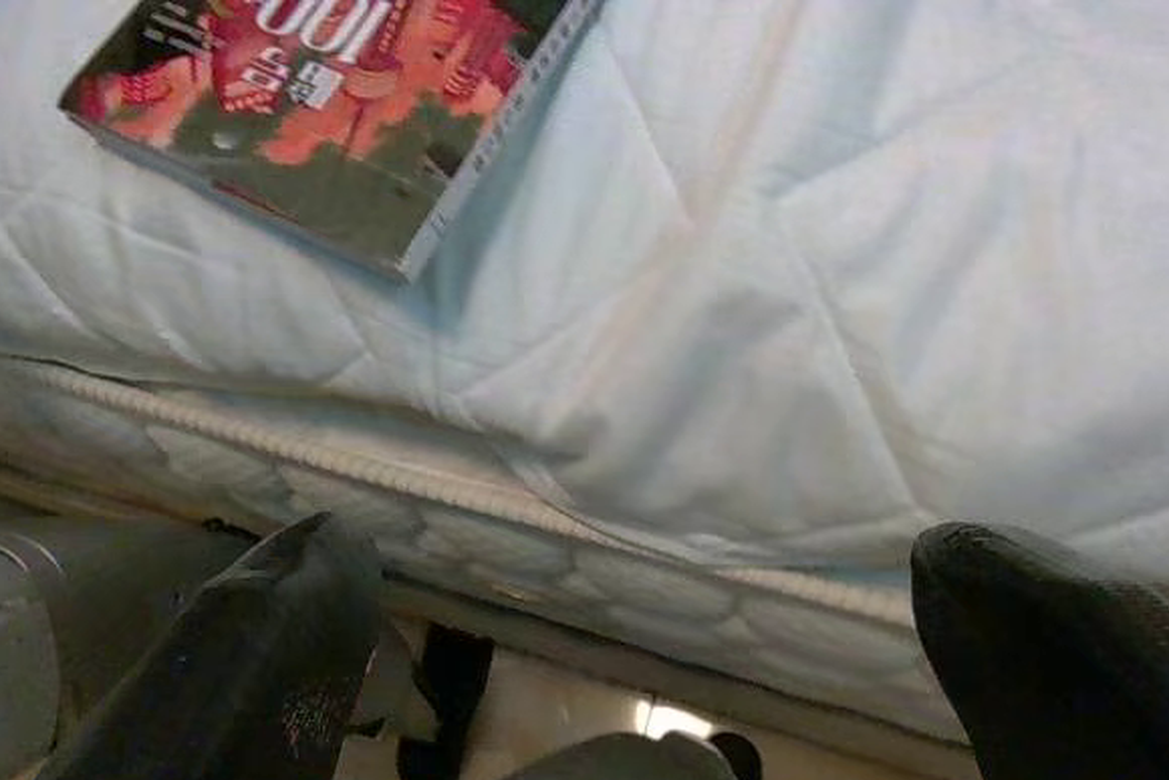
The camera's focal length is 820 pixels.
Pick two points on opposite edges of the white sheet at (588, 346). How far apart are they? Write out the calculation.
Actual size: about 14.5 cm
Edge pixels: (588, 37), (588, 518)
Size in pixels = 518 - 37 = 481 px
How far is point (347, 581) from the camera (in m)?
0.089
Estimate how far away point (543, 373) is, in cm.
23.4
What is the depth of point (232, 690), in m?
0.063
